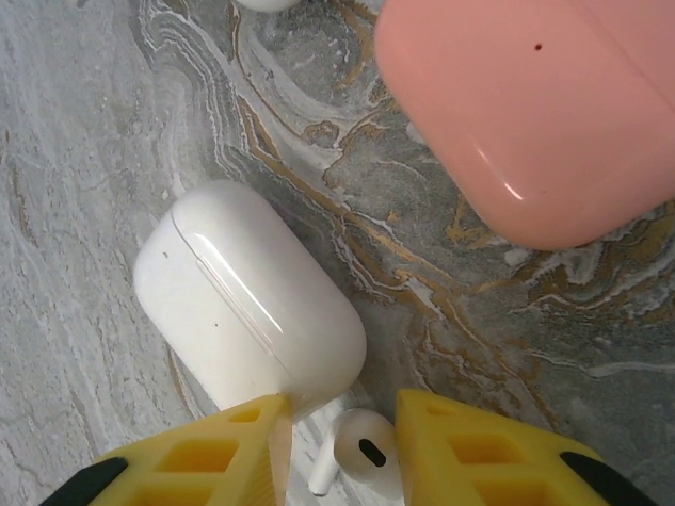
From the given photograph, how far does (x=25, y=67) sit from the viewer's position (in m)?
0.15

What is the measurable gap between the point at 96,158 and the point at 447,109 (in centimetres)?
12.3

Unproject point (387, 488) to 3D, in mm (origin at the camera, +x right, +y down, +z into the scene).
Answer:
(11, 53, 93)

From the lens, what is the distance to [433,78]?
2.81 inches

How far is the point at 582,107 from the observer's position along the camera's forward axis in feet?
0.20

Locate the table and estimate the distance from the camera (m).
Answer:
(93, 126), 0.141 m

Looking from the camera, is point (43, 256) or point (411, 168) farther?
point (43, 256)

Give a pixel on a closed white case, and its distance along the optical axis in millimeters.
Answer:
(246, 302), 91 millimeters

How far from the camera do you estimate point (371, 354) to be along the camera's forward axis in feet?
0.34

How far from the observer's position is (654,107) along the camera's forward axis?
5.8 centimetres

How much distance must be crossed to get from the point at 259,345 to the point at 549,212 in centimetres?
6.3

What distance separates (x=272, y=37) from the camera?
107 mm

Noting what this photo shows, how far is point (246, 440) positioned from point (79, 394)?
12.4 cm

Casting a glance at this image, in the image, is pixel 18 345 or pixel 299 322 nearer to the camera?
pixel 299 322

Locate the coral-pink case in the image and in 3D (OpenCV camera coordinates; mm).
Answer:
(540,104), at (31, -23, 64)

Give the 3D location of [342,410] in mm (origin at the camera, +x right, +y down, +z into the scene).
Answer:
(1, 41, 108)

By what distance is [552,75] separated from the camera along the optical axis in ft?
0.21

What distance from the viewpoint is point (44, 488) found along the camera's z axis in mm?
176

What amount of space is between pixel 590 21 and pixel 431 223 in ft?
0.15

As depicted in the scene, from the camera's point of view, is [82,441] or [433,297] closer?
[433,297]
